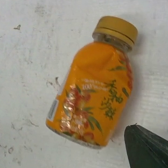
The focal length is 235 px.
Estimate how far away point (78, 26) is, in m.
0.27
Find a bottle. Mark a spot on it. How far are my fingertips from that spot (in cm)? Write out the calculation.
Where the fingertips would meet: at (60, 128), depth: about 14.9 cm
Bottle: at (94, 96), depth: about 19.5 cm
Ahead = object depth - fingertip depth = 19.5 - 14.9 = 4.6 cm
Right of the fingertips: about 2.7 cm
Down from the fingertips: about -2.0 cm
Straight-line distance = sqrt(ahead^2 + right^2 + down^2) = sqrt(4.6^2 + 2.7^2 + (-2.0)^2) = 5.7 cm
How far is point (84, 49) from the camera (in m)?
0.21
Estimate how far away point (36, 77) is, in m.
0.29
